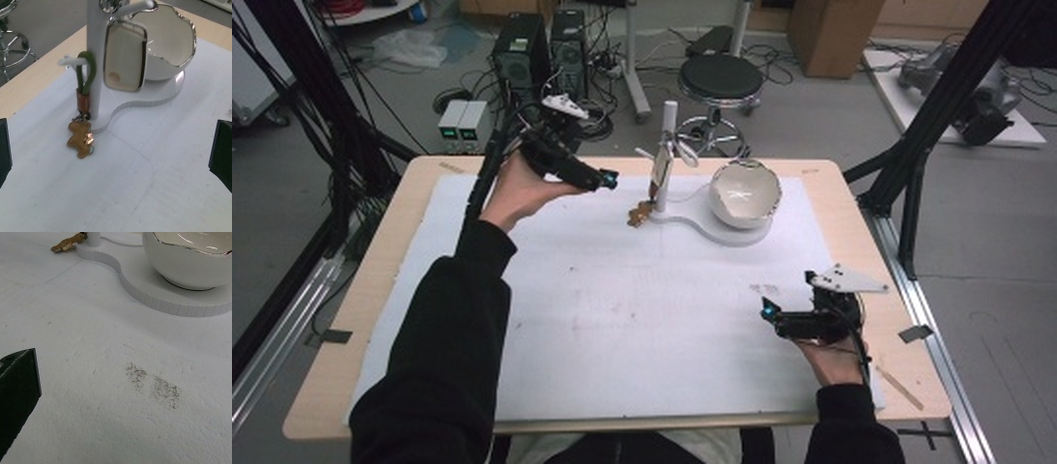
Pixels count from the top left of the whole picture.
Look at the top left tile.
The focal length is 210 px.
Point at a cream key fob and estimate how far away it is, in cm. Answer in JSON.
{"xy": [124, 57], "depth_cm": 19.5}
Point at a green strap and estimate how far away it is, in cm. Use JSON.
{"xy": [87, 72], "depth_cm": 24.5}
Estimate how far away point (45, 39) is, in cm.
144.5
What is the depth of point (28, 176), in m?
0.299
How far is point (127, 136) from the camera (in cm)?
33.4
